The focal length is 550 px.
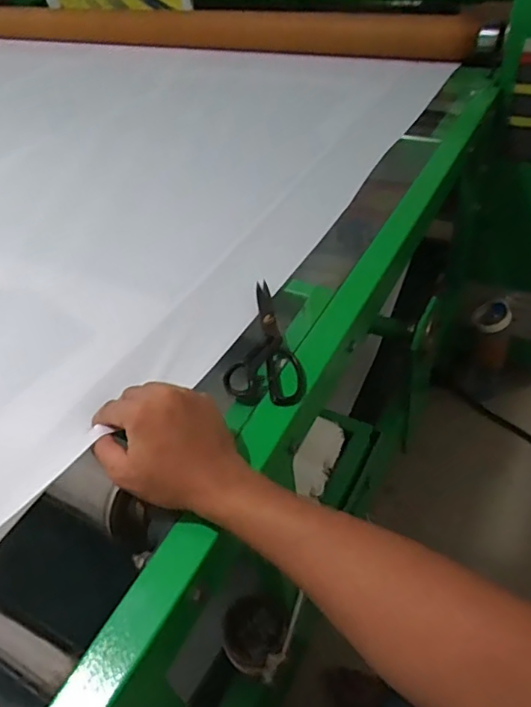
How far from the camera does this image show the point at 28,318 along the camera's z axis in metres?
0.701

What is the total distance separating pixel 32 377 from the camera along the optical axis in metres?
0.642

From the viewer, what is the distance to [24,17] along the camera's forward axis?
180.6cm

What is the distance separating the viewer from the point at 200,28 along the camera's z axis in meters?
1.770

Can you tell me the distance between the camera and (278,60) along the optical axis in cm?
118.5

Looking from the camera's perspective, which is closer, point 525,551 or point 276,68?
point 276,68

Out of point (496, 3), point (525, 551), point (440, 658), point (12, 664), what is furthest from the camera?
point (525, 551)

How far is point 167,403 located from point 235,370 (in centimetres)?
13.8

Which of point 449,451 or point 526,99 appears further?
point 449,451

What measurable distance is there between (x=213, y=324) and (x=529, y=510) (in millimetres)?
1099

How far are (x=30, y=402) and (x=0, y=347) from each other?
4.10 inches

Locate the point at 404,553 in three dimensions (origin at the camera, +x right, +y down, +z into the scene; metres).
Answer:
(0.094, 0.135, 0.369)

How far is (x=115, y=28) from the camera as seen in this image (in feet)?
6.047

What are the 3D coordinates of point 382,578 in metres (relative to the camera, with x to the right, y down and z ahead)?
(0.077, 0.149, 0.362)

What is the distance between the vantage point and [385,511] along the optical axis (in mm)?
1499

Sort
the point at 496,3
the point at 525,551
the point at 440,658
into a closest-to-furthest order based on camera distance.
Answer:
1. the point at 440,658
2. the point at 496,3
3. the point at 525,551

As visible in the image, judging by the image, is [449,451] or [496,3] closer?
[496,3]

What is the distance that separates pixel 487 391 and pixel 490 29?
37.15 inches

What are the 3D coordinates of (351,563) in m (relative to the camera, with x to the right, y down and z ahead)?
(0.058, 0.143, 0.372)

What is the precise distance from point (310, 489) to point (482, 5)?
3.567 feet

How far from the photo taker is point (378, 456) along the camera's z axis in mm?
1480

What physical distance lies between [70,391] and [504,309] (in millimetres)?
1127

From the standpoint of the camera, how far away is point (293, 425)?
544 millimetres
